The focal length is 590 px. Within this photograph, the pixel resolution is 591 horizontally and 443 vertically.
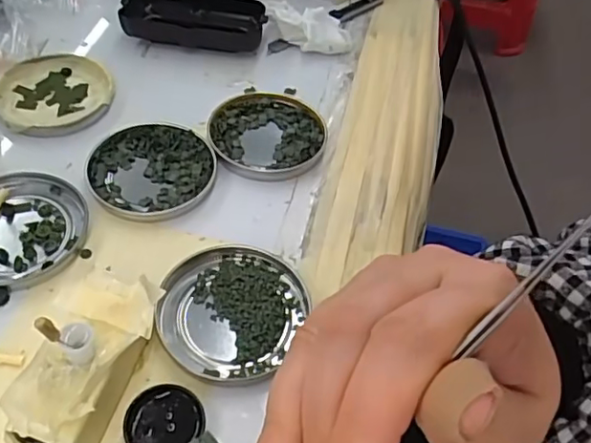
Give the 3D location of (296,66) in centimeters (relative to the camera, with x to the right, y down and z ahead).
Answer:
(0.1, -12.4, 46.5)

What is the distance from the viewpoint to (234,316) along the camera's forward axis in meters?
0.311

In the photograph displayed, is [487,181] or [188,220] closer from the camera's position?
[188,220]

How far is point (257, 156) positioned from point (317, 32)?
0.423 feet

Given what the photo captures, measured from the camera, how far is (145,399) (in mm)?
276

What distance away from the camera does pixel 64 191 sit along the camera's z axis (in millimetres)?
355

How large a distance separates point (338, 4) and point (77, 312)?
387mm

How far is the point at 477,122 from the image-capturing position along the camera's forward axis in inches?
65.38

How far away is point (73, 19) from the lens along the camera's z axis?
0.473m

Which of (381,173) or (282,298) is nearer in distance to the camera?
(282,298)

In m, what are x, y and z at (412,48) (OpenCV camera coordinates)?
(0.096, -0.143, 0.485)

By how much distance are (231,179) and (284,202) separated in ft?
0.125

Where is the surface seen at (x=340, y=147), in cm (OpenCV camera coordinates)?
(3.0, -5.0, 39.6)

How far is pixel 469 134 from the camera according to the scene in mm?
1651

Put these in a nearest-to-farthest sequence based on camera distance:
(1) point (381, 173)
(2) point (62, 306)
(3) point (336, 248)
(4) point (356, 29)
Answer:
(2) point (62, 306), (3) point (336, 248), (1) point (381, 173), (4) point (356, 29)

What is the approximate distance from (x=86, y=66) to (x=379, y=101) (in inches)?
8.50

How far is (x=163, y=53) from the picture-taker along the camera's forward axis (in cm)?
45.6

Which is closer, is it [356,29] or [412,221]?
[412,221]

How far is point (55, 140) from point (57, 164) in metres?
0.019

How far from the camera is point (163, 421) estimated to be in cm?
27.4

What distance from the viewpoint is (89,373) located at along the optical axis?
0.824 feet

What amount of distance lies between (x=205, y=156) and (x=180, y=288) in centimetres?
9.8

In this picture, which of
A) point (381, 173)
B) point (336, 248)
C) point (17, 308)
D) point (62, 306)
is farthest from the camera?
point (381, 173)
